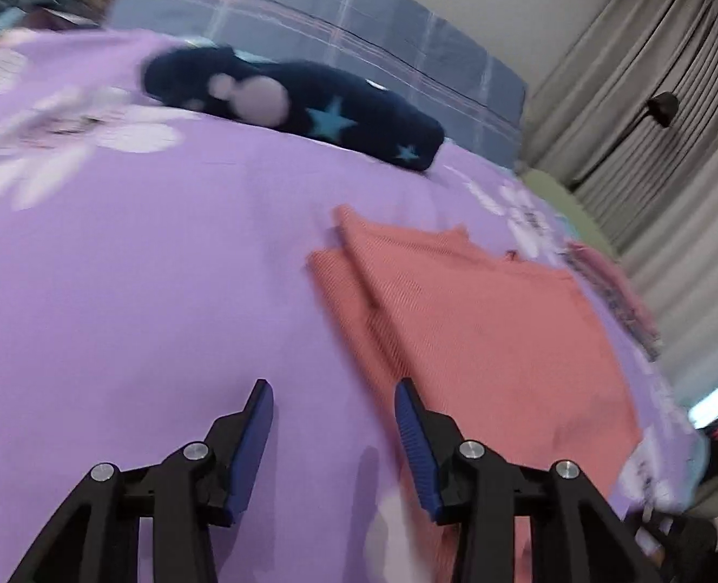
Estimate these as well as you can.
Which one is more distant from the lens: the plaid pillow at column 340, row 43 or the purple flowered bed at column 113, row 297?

plaid pillow

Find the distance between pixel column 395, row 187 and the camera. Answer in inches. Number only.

12.3

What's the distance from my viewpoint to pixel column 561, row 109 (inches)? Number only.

50.6

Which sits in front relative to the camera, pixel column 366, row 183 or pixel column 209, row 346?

pixel column 209, row 346

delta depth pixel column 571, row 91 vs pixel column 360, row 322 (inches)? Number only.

41.6

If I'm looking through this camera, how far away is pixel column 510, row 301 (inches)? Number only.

10.7

